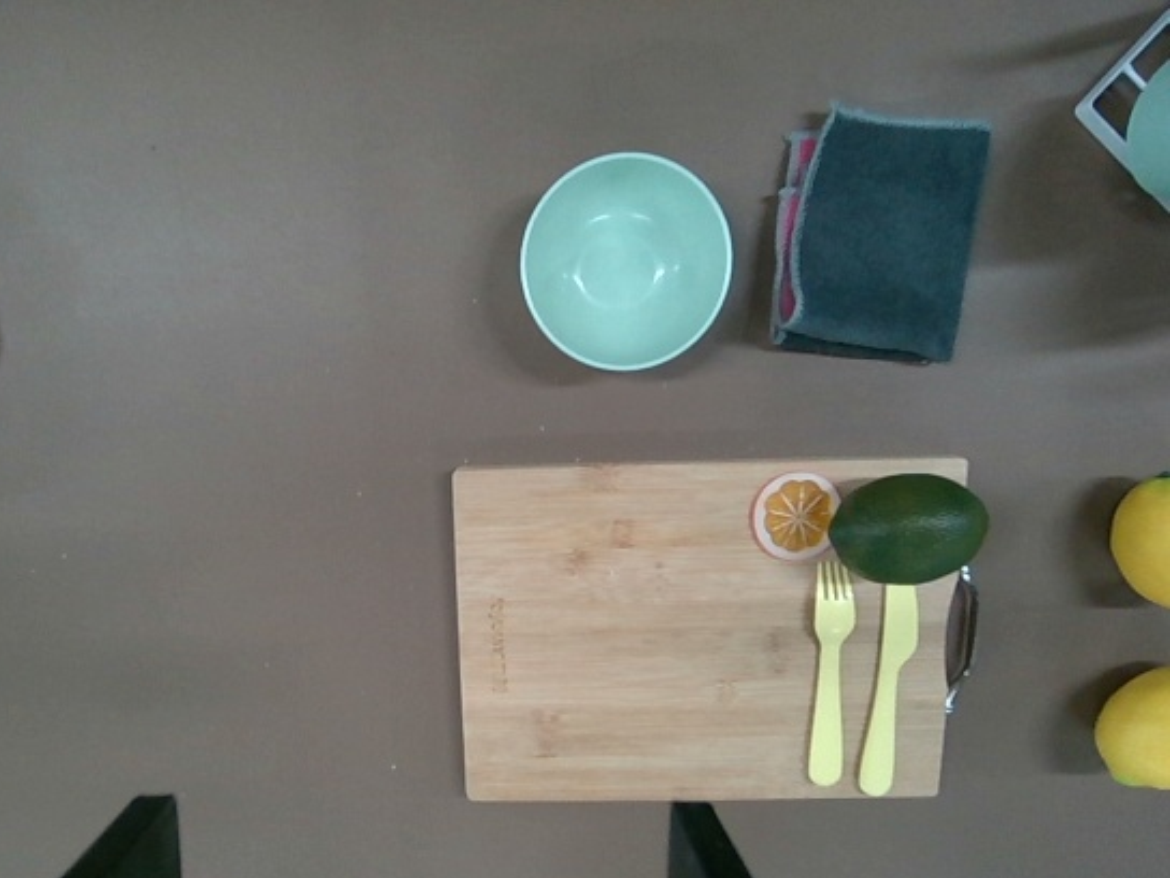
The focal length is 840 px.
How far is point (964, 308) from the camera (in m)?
0.522
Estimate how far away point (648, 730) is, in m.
0.578
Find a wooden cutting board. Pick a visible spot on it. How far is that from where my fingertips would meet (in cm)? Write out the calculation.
Where the fingertips would meet: pixel (432, 820), depth ≈ 16.4 cm
Wooden cutting board: pixel (637, 644), depth ≈ 56.4 cm
Ahead = object depth - fingertip depth = 56.4 - 16.4 = 40.0 cm
Right of the fingertips ≈ 11.3 cm
Down from the fingertips ≈ 2.6 cm
Total distance = √(ahead² + right² + down²) = √(40.0² + 11.3² + 2.6²) = 41.6 cm
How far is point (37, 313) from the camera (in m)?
0.554
